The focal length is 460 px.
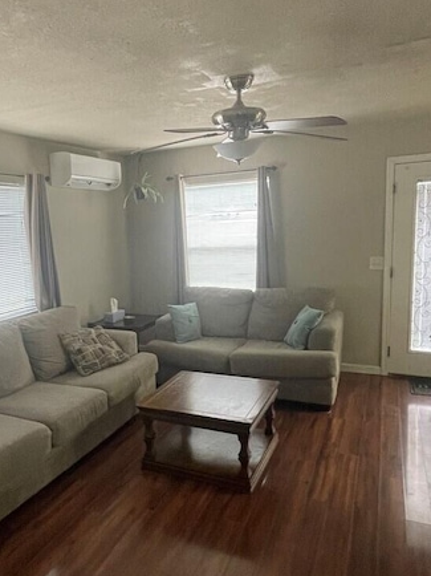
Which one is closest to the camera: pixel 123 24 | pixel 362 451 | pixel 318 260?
pixel 123 24

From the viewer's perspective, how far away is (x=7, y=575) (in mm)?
2031

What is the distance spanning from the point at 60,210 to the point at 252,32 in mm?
2925

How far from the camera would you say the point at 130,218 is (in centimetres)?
557

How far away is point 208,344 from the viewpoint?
451 centimetres

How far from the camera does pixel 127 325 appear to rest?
187 inches

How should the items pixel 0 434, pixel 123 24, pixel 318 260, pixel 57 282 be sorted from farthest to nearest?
pixel 318 260 → pixel 57 282 → pixel 0 434 → pixel 123 24

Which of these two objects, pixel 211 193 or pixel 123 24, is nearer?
pixel 123 24

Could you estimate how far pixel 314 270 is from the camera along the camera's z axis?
5.04 meters

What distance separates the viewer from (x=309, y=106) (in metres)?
3.72

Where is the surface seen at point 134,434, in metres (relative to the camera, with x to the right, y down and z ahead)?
(-0.67, 1.17, 3.60)

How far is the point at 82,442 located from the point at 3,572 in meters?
1.08

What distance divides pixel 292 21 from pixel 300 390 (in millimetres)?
2875

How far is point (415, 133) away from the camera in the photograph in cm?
459

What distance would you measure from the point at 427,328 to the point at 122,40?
3.89 m

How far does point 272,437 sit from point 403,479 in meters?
0.83

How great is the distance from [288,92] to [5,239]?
251 centimetres

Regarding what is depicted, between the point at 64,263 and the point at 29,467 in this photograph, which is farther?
the point at 64,263

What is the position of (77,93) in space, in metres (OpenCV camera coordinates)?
(-0.88, -1.21, 2.81)

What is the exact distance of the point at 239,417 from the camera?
285cm

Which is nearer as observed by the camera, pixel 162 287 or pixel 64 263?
pixel 64 263

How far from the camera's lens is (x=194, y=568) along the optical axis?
7.13ft

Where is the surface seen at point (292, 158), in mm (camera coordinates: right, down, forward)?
(720, -1302, 4936)
